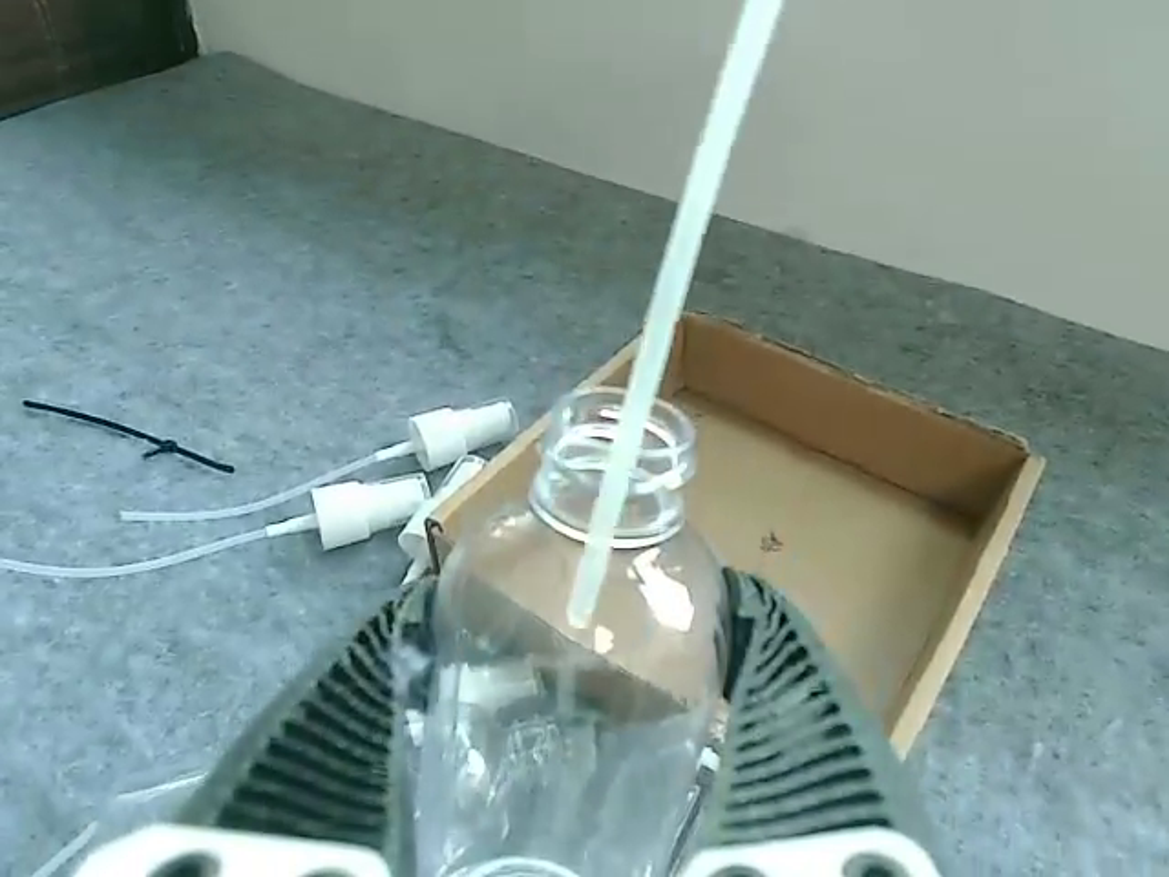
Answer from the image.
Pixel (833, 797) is 6.3 in above the table.
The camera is 9.5 in above the table.
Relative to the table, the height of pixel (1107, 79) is 4.5 in.
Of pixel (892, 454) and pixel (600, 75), pixel (892, 454) is lower.
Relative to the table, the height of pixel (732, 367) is 1.0 in.
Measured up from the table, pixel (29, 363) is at 0.0 in.
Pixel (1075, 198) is 2.4 in above the table.
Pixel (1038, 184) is 2.5 in above the table.
